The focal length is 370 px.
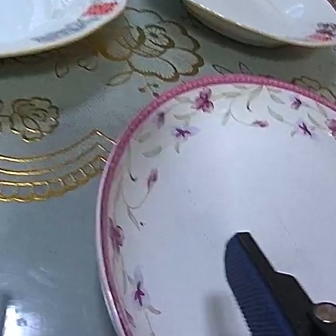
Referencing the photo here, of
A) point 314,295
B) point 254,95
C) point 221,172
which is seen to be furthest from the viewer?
point 254,95

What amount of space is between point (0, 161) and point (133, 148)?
0.221 ft

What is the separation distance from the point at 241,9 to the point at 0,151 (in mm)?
261

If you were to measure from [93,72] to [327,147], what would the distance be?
0.15 meters

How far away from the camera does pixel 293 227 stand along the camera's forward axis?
0.599 feet

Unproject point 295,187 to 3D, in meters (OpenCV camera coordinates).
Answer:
(0.070, 0.012, 0.197)

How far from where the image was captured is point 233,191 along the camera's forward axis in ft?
0.61

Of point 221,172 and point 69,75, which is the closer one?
point 221,172

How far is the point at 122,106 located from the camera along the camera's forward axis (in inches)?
8.48

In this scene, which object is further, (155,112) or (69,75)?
(69,75)

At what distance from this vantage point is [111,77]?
230 millimetres

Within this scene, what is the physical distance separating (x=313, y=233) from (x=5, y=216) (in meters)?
0.15

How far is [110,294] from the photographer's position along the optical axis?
11.4 centimetres

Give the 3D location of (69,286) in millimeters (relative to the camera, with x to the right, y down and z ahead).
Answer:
(-39, 50, 145)

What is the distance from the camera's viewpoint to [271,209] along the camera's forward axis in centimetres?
18.5

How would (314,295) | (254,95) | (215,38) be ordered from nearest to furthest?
(314,295), (254,95), (215,38)

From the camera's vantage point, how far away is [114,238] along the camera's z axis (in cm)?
13.8

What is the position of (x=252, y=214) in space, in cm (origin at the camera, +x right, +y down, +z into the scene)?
(4.2, 2.3, 18.0)

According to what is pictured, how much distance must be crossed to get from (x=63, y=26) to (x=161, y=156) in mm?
101

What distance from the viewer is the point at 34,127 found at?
18.9 cm

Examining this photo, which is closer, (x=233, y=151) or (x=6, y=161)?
(x=6, y=161)

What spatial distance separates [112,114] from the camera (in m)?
0.21

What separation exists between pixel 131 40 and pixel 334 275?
0.20 metres
